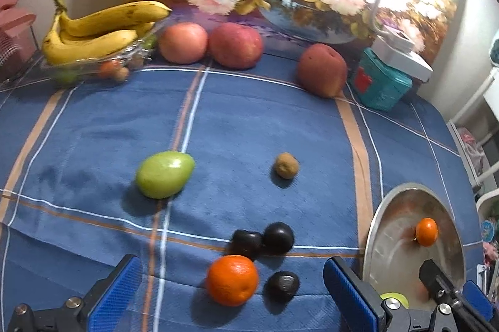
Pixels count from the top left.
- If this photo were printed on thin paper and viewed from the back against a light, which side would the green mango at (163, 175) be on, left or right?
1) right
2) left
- 1)
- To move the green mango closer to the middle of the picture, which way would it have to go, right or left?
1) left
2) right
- 2)
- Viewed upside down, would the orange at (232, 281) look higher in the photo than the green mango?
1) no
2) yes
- 2)
